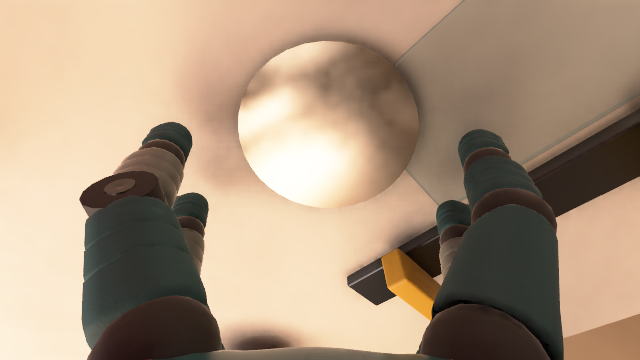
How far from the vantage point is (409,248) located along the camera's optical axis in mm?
174

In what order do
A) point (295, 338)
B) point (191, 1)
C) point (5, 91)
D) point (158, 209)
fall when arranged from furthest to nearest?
point (295, 338), point (5, 91), point (191, 1), point (158, 209)

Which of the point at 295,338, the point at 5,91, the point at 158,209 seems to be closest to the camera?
the point at 158,209

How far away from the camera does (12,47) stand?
0.12 metres

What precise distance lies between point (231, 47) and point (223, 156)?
56 mm

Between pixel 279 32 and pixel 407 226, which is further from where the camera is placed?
pixel 407 226

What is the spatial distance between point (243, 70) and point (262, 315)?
20.0 centimetres

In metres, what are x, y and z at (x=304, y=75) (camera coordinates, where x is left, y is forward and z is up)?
(0.007, 0.118, 0.046)

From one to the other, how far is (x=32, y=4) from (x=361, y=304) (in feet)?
0.84

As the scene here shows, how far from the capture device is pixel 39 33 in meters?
0.12

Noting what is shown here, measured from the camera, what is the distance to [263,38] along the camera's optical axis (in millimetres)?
116

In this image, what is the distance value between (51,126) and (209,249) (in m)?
0.11

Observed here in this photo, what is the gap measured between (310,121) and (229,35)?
0.05 metres

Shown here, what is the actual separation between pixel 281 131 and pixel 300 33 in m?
0.04

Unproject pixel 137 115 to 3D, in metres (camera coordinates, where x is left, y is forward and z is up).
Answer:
(0.093, 0.136, 0.033)

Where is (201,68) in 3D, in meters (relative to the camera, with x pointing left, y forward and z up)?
(0.054, 0.123, 0.051)

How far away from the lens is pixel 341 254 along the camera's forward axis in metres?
0.19

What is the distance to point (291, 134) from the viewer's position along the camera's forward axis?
135mm

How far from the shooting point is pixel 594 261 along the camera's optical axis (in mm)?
187

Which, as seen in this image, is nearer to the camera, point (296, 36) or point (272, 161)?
point (296, 36)

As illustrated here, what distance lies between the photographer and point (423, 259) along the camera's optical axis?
0.578 ft

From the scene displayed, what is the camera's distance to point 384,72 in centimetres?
11.6
